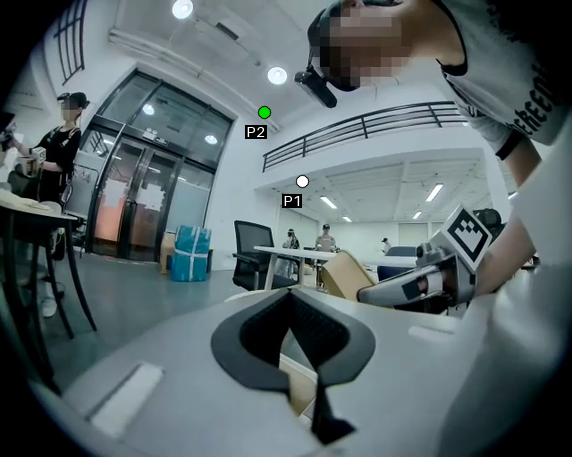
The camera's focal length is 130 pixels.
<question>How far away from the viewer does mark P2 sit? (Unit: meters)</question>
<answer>roughly 3.70 m</answer>
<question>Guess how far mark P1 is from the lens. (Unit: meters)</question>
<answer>roughly 3.65 m</answer>
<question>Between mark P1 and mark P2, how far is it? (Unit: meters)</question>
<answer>roughly 2.83 m</answer>
